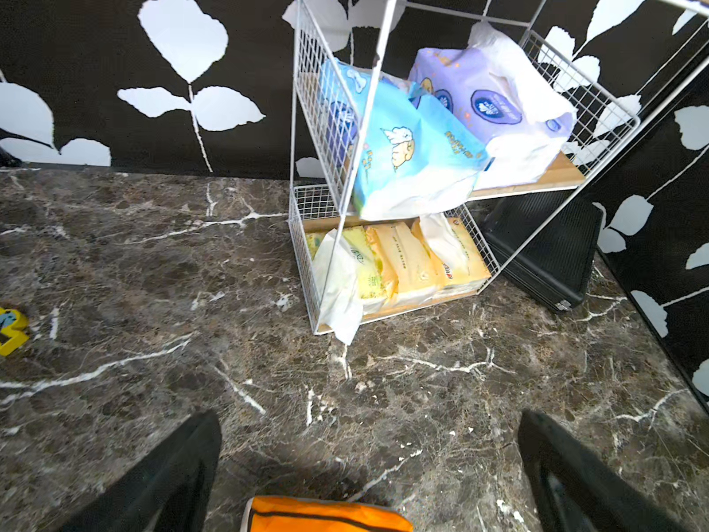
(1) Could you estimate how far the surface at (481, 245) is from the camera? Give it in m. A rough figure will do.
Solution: around 0.50 meters
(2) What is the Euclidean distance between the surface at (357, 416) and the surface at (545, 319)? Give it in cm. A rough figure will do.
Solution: around 38 centimeters
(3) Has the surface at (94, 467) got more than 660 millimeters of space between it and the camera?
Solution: no
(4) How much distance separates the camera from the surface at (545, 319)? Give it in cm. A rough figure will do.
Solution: around 53 centimeters
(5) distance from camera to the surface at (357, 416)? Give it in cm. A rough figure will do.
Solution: around 39 centimeters
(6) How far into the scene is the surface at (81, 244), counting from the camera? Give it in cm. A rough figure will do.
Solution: around 44 centimeters
